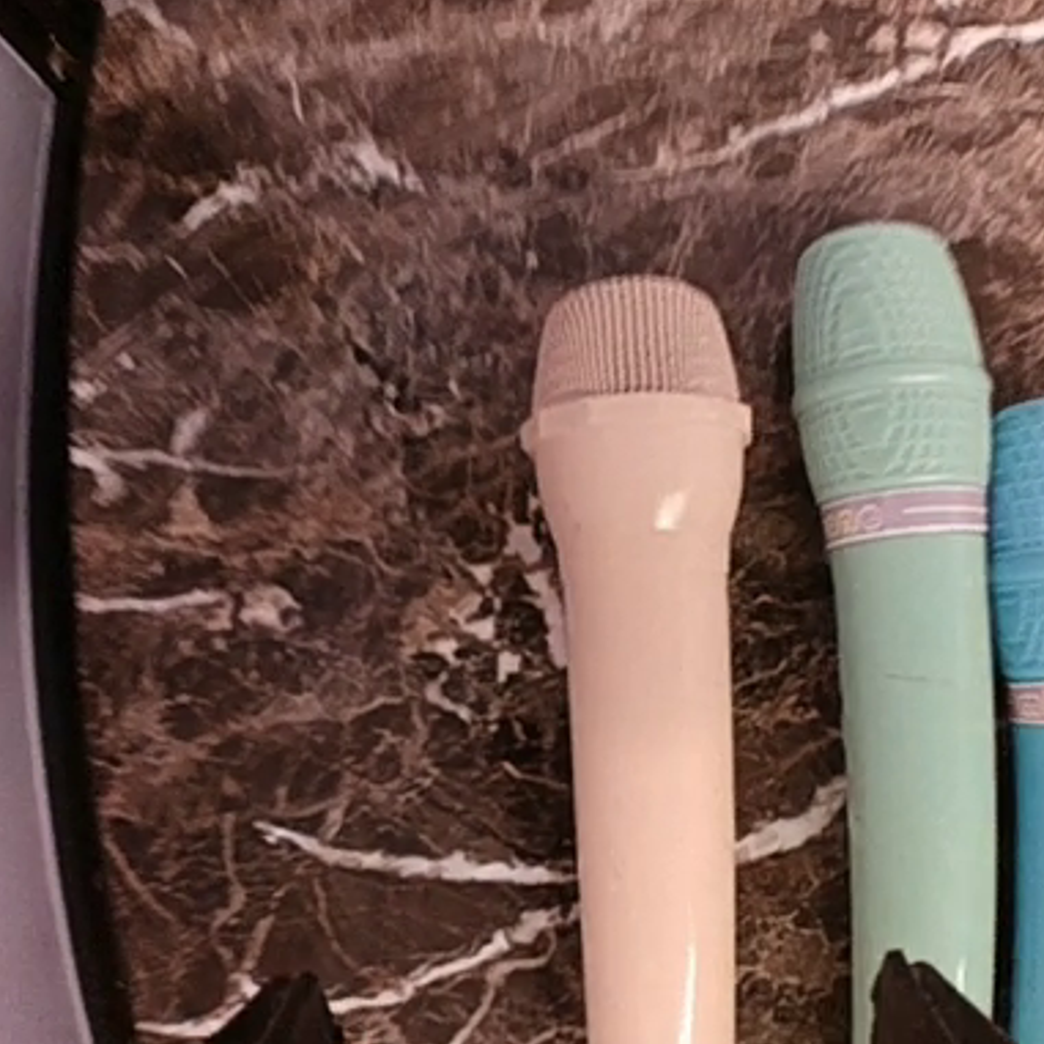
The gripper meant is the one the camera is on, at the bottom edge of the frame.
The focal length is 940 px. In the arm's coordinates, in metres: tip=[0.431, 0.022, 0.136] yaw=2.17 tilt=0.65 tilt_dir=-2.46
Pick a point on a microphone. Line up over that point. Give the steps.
Microphone: pixel (637, 437)
Spot straight below the gripper: (628, 892)
Offset right in the image ≈ 0.005 m
Offset up in the image ≈ 0.090 m
Image right, in the arm's axes = (cos(yaw), sin(yaw)) = (cos(2.17), sin(2.17)) = (-0.564, 0.826)
Image up, in the arm's axes = (-sin(yaw), cos(yaw)) = (-0.826, -0.564)
Move = offset right · image right + offset up · image up = 0.005 · (-0.564, 0.826) + 0.090 · (-0.826, -0.564) = (-0.077, -0.047) m
New position = tip + move = (0.431, 0.022) + (-0.077, -0.047) = (0.354, -0.025) m
Length of the move = √((-0.077)² + (-0.047)²) = 0.090 m
Lined up already (within 0.02 m)? 0.090 ≥ 0.02, so no
